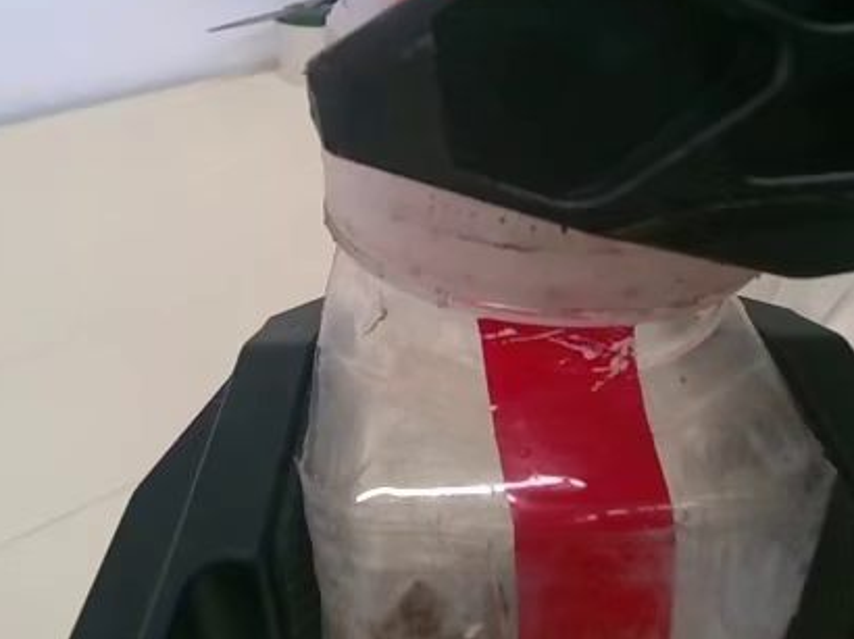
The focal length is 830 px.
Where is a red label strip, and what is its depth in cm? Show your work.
Location: (590, 502)
Opposite edges: (515, 535), (671, 519)
Apparent size = √((671 - 515)² + (535 - 519)²) = 157 px
Actual size ≈ 1.1 cm
Distance from the camera = focal length · actual size / apparent size = 830 · 1.1 / 157 = 5.8 cm
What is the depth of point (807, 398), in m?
0.068
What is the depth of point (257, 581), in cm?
5.7
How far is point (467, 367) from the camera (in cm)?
6.3
